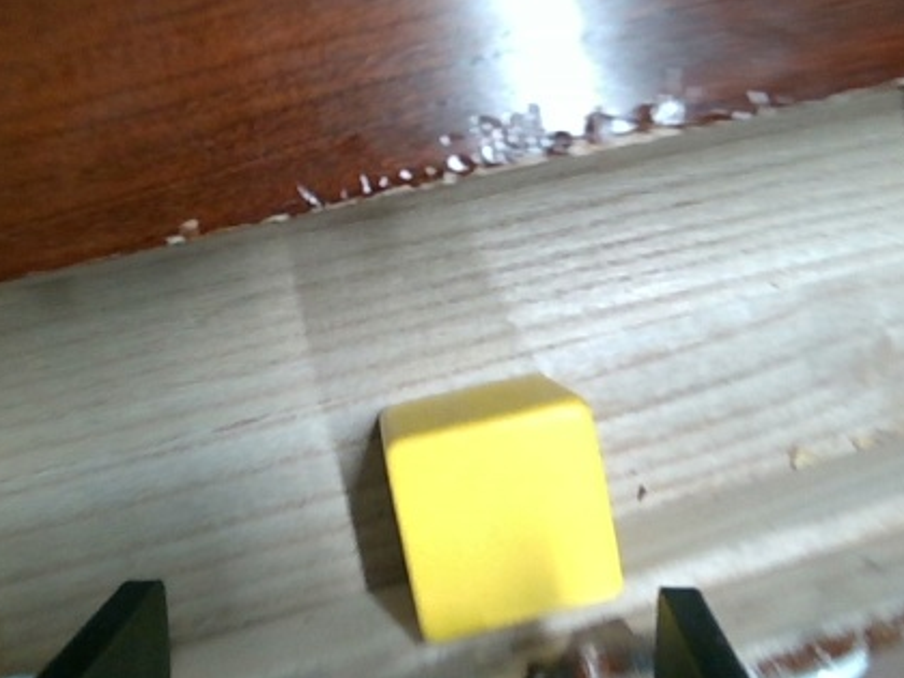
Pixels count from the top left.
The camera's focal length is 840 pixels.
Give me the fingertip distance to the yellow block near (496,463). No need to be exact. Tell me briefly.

Estimated at 4 cm.

